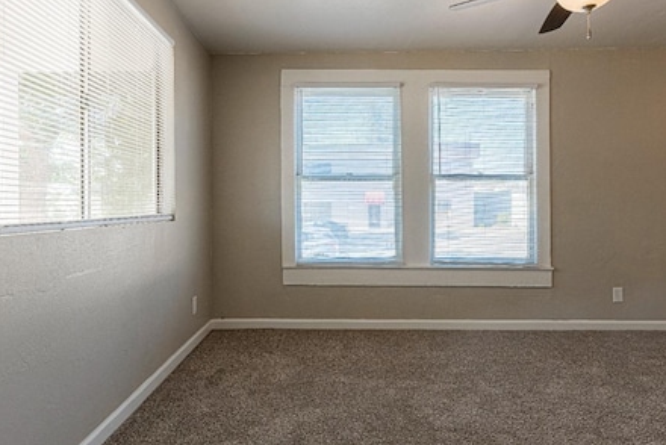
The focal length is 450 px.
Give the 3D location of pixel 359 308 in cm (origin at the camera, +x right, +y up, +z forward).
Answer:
(23, -74, 384)

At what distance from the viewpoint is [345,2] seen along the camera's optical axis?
2.84 meters

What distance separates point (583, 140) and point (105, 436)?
12.8 ft

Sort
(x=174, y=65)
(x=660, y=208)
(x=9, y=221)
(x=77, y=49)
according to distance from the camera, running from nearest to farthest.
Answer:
(x=9, y=221) < (x=77, y=49) < (x=174, y=65) < (x=660, y=208)

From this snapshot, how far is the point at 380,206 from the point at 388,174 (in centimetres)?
28

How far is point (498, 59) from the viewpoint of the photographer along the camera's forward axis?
12.1 feet

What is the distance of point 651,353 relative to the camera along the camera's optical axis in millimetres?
3099

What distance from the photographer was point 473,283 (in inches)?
148

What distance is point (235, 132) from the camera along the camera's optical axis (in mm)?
3848

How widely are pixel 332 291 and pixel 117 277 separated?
1975mm

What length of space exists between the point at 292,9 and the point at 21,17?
1.75 metres

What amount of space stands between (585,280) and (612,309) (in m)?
0.34

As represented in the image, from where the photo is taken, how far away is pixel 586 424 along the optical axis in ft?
6.92

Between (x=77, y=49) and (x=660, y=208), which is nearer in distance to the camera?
(x=77, y=49)

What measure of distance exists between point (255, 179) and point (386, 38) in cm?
157

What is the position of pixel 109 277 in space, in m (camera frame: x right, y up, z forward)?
(-1.05, -0.26, 2.14)

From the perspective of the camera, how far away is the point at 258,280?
388cm

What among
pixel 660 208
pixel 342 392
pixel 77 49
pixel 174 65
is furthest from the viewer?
pixel 660 208

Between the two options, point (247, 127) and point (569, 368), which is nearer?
point (569, 368)

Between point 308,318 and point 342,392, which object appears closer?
point 342,392

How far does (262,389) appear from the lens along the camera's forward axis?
2.60m

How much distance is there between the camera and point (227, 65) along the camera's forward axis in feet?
12.6

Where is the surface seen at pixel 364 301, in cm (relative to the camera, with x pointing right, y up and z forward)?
(27, -69, 384)
